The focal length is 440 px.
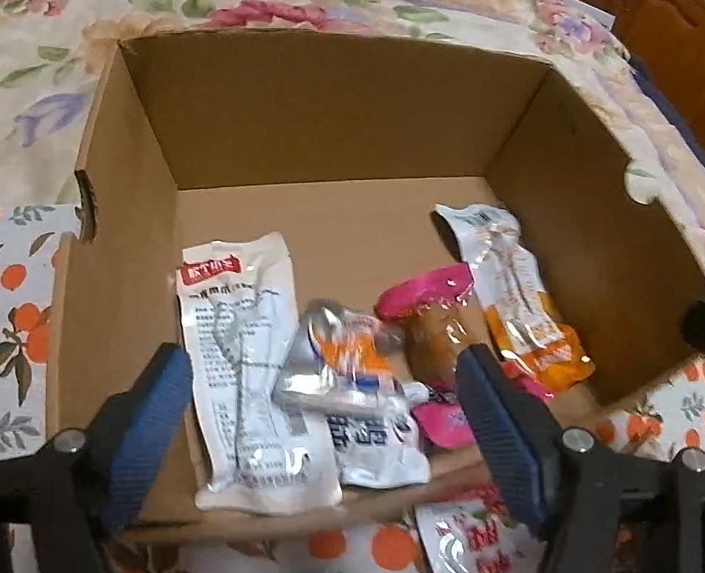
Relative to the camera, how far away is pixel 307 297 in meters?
0.28

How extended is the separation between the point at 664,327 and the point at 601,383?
0.07 meters

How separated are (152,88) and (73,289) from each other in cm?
15.6

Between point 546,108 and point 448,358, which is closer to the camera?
point 448,358

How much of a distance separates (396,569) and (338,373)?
11.6 cm

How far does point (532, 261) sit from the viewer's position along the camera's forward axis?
32.0 centimetres

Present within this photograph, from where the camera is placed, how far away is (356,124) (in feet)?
0.96

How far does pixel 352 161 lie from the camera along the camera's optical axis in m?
0.32

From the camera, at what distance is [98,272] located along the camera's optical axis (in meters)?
0.15

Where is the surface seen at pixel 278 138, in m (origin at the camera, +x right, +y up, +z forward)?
(-0.050, 0.100, 0.285)

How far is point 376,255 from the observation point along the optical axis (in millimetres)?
308

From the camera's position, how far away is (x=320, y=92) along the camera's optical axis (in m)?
0.26

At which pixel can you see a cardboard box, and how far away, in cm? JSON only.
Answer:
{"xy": [331, 118], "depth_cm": 28.3}

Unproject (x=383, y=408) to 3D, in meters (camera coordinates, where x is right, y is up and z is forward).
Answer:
(0.016, -0.063, 0.224)

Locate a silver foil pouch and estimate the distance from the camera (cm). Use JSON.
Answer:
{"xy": [351, 376], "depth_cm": 22.8}

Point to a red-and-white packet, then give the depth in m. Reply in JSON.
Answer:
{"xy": [474, 556], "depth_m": 0.207}

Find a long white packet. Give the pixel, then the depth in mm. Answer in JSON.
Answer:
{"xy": [244, 368], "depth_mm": 227}

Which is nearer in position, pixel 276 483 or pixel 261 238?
pixel 276 483

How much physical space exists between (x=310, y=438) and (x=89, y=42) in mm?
544

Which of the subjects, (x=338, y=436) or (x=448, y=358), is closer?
(x=338, y=436)

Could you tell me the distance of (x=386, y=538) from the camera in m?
0.21
